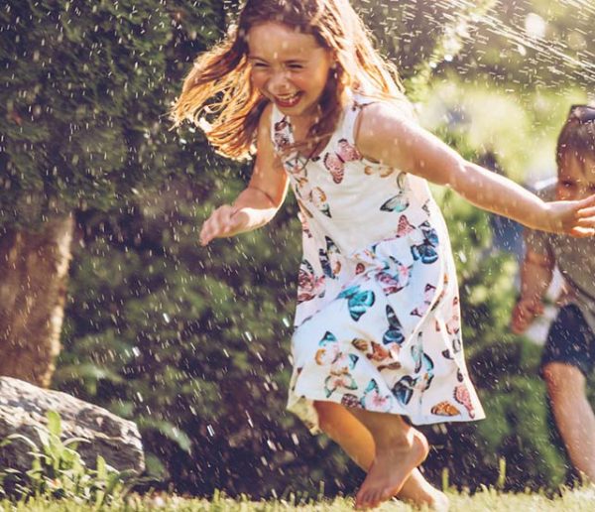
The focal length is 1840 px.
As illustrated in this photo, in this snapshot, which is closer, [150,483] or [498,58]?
[150,483]

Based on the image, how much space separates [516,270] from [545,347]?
2.90 ft

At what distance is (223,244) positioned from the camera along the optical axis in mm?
7607

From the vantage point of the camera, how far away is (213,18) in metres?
6.79

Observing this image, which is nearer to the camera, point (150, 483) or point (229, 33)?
point (229, 33)

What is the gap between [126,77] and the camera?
260 inches

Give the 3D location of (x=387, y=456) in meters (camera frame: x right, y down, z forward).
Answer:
(0.25, 0.55, 5.06)

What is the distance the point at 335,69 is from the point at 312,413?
1.00m

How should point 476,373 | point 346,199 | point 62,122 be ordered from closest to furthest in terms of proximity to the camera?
point 346,199 → point 62,122 → point 476,373

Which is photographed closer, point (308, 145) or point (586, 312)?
point (308, 145)

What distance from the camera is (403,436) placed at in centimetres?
510

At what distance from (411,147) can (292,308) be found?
2.43m

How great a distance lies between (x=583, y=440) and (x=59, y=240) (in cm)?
223

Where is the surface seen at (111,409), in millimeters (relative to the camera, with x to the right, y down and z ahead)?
(-751, 619, 7435)

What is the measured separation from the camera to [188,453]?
7529 millimetres

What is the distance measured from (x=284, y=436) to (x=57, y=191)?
1.57 m

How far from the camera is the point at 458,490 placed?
799 centimetres

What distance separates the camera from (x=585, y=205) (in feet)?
16.1

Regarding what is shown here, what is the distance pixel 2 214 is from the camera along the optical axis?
6.80 metres

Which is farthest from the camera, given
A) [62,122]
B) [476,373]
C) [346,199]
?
[476,373]

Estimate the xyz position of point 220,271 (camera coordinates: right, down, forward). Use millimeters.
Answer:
(-319, 64, 7629)

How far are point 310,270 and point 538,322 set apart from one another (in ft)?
9.75

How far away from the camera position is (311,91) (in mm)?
5252
